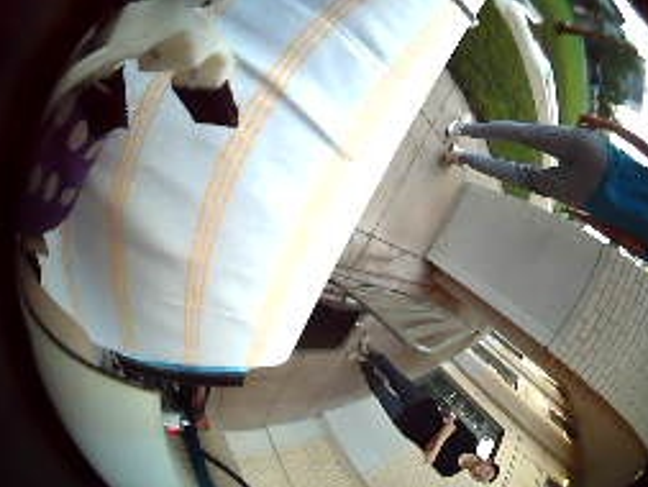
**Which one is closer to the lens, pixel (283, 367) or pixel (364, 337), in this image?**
pixel (283, 367)

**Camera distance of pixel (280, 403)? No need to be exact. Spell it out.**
six feet

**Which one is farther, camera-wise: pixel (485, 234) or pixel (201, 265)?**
pixel (485, 234)

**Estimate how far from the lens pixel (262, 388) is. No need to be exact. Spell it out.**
five feet

